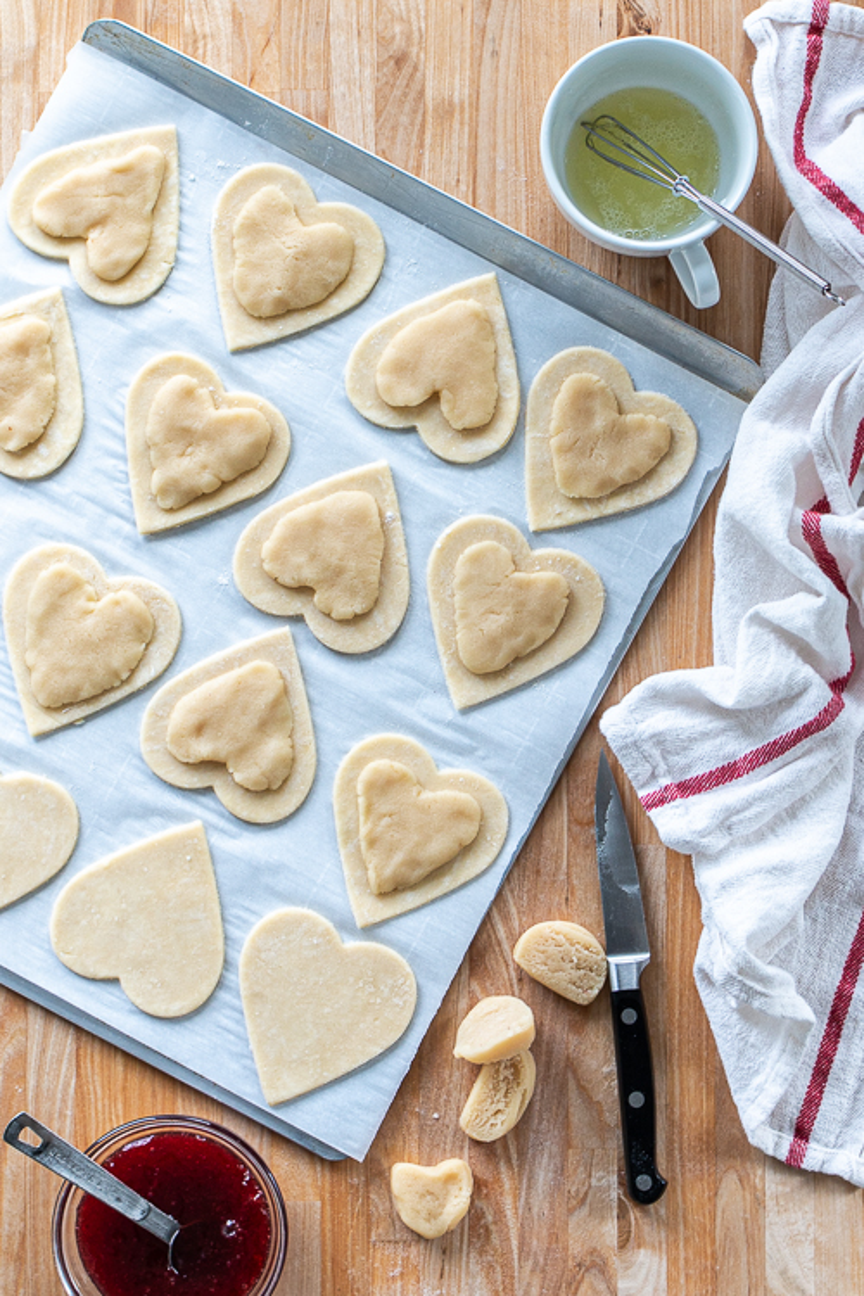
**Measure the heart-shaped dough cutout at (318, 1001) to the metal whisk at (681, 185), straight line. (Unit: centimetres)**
39.8cm

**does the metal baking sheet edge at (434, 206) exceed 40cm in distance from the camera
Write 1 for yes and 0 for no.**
1

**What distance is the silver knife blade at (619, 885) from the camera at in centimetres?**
75.4cm

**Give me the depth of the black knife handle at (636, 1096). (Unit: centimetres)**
74.4cm

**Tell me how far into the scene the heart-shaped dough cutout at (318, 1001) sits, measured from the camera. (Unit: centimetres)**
75.0cm

